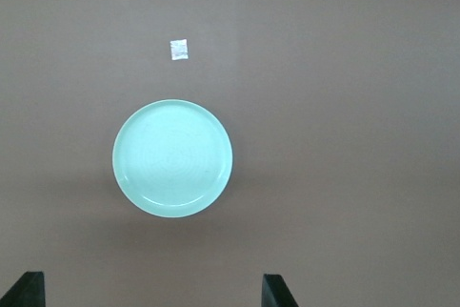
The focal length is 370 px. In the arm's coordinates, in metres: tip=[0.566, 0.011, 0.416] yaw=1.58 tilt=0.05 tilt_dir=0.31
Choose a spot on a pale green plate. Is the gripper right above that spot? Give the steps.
Pale green plate: at (171, 157)
Going straight down, the gripper lands at: (167, 144)
Error right in the image: about 0.007 m
Error up in the image: about -0.021 m
Image right, in the arm's axes = (cos(yaw), sin(yaw)) = (cos(1.58), sin(1.58)) = (-0.009, 1.000)
Image up, in the arm's axes = (-sin(yaw), cos(yaw)) = (-1.000, -0.009)
Move = error right * image right + error up * image up = 0.007 * (-0.009, 1.000) + (-0.021) * (-1.000, -0.009) = (0.021, 0.007) m
Goal = tip + move = (0.566, 0.011) + (0.021, 0.007) = (0.587, 0.018) m
Distance to move = sqrt(0.021^2 + 0.007^2) = 0.022 m
Lined up (within 0.02 m)? 0.022 >= 0.02, so no
